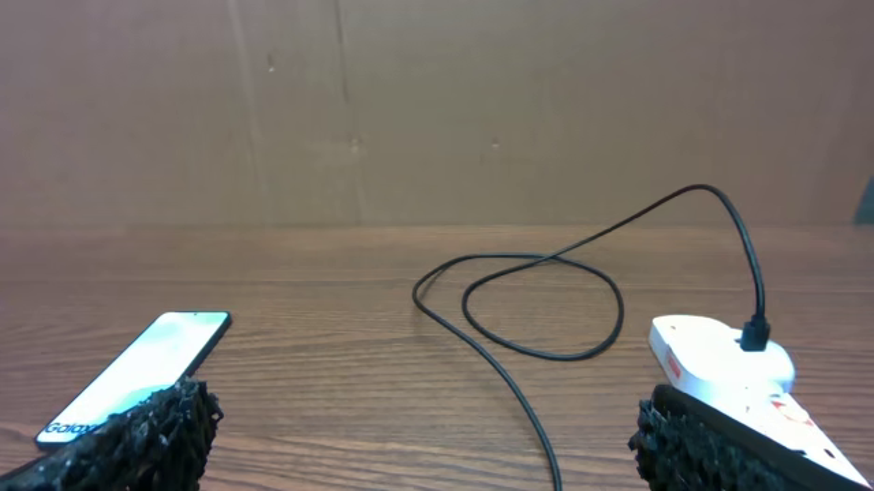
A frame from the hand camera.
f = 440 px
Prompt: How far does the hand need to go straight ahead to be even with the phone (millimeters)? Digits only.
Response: 248

